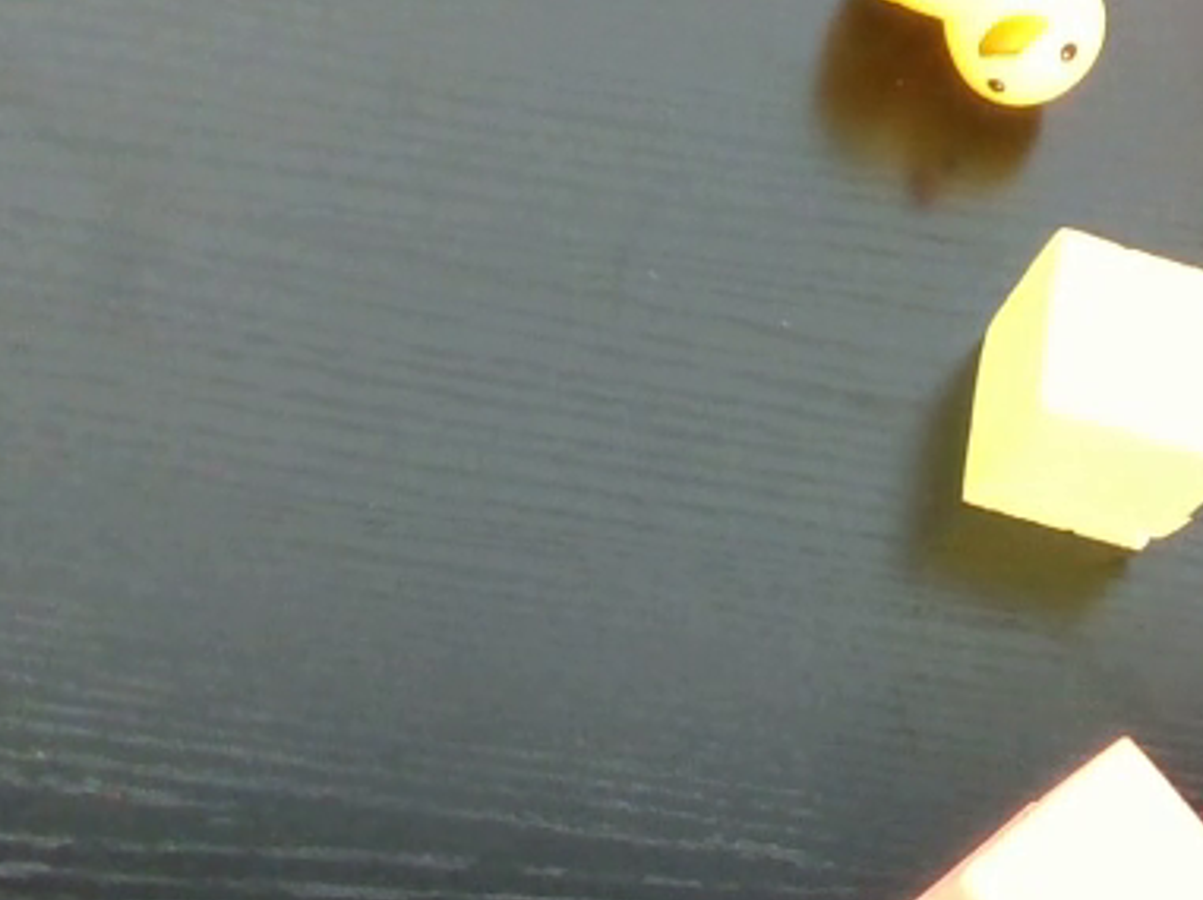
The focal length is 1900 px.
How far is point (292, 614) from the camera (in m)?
0.30
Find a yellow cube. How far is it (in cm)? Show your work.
Position in the image: (1119, 352)
Opposite edges: (1076, 531), (1154, 258)
Size in the image = √((1154 − 1076)² + (531 − 258)²) = 284 px
Actual size ≈ 5.0 cm
Distance = focal length × actual size ÷ size in the image = 1900 × 5.0 ÷ 284 = 33.5 cm
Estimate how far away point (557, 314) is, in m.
0.34
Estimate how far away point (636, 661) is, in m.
0.31
